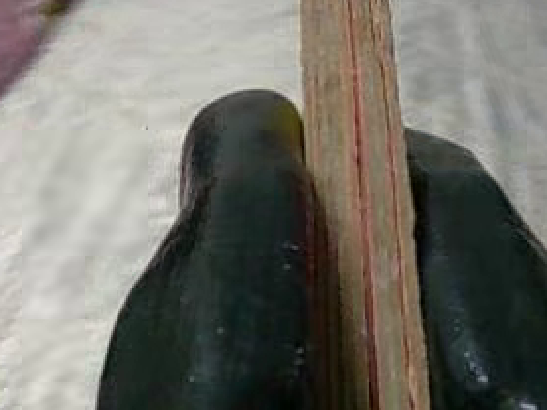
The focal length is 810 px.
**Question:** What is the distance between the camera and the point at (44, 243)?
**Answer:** 730 mm

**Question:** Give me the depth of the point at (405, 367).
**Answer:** 67 mm

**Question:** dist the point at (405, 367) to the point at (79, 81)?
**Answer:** 931 mm

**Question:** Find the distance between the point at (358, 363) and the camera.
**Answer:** 71 mm

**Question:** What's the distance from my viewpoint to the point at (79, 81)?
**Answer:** 952 mm

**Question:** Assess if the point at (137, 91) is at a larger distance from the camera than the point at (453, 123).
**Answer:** Yes

